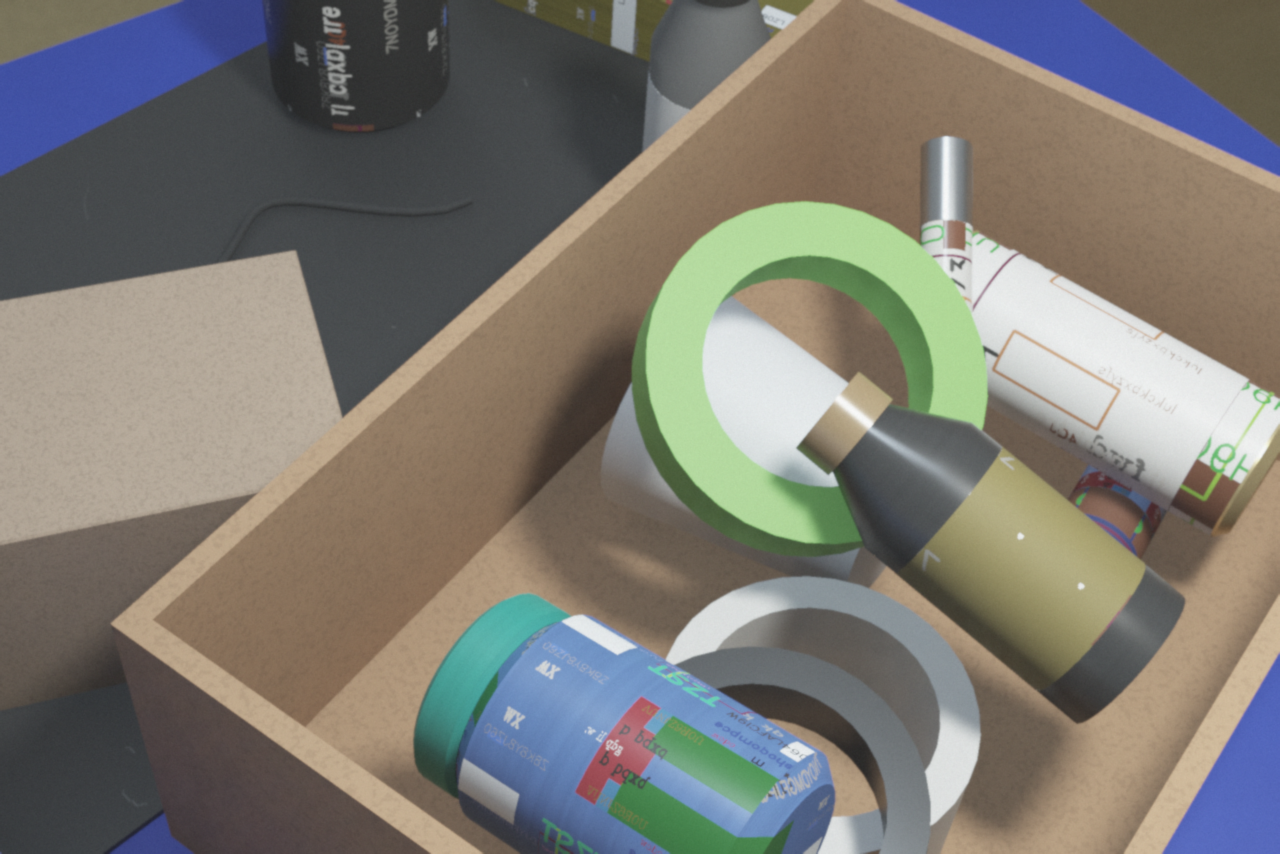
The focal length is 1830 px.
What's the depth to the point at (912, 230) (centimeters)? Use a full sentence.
Looking through the camera, the point at (912, 230) is about 75.5cm away.

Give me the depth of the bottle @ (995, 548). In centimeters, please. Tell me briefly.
Measured from the camera, the bottle @ (995, 548) is 52.3cm away.

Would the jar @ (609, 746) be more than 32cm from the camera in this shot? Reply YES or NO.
YES.

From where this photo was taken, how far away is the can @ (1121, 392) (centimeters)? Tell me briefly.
The can @ (1121, 392) is at a depth of 62.3cm.

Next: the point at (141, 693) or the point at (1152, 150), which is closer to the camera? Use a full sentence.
The nearer to the camera, of the point at (141, 693) and the point at (1152, 150), is the point at (141, 693).

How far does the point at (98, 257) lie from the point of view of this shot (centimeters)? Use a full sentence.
Relative to the camera, the point at (98, 257) sits at a depth of 75.2cm.

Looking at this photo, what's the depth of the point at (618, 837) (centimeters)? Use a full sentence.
The point at (618, 837) has a depth from the camera of 45.9cm.

